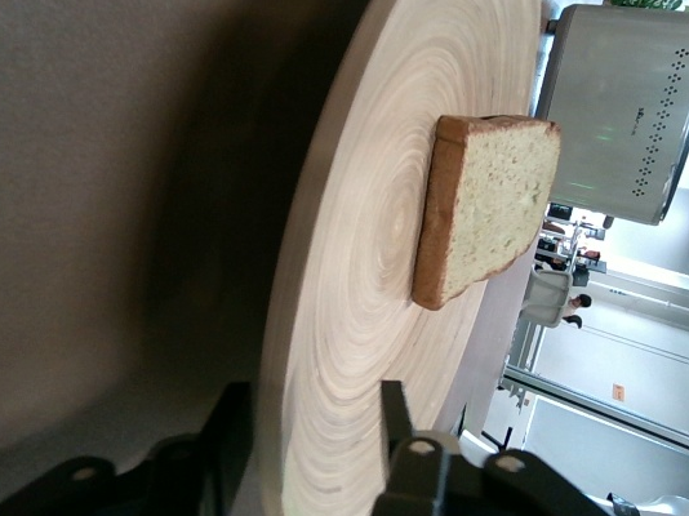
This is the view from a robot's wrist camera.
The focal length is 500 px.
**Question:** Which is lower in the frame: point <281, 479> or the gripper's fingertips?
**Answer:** point <281, 479>

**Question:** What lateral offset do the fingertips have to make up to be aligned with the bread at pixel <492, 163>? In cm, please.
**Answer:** right 9.0 centimeters

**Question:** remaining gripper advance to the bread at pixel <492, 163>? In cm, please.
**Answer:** 12.3 centimeters

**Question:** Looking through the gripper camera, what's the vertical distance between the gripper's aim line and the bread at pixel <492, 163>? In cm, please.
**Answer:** up 8.3 centimeters

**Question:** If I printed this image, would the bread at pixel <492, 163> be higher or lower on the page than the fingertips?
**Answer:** higher

